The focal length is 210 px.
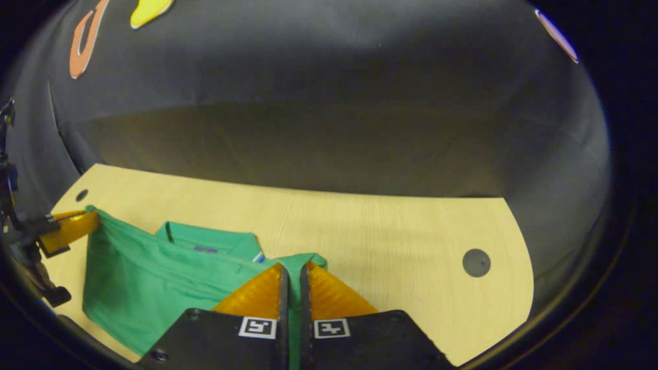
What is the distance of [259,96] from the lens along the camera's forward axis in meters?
0.191

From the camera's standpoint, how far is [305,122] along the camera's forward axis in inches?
8.59

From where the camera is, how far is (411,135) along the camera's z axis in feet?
0.721

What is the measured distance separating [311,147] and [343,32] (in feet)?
0.517

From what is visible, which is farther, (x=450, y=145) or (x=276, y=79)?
(x=450, y=145)

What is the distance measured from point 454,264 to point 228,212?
1.109 feet

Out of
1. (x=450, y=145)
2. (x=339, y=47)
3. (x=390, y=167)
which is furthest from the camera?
(x=390, y=167)

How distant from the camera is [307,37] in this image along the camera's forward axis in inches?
5.44

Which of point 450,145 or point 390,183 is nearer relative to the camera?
point 450,145

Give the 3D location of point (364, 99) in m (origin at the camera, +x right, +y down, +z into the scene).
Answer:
(0.037, -0.093, 0.187)

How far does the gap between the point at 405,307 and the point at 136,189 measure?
52.5 centimetres

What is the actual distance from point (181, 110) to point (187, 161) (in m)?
0.125

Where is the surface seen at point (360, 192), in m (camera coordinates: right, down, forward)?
(0.051, 0.013, 0.327)

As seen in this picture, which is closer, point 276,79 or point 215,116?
point 276,79

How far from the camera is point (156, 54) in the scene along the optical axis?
5.56 inches

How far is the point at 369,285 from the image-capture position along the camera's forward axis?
0.692ft

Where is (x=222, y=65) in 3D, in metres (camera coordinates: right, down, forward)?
(-0.106, -0.141, 0.161)

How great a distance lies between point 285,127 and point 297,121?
0.018 meters

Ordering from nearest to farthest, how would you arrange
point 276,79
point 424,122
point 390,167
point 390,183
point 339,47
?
point 339,47 → point 276,79 → point 424,122 → point 390,167 → point 390,183

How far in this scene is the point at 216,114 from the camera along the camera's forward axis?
8.33 inches

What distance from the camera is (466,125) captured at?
19.3 cm

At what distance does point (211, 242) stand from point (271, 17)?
0.992ft

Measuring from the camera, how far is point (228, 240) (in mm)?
239
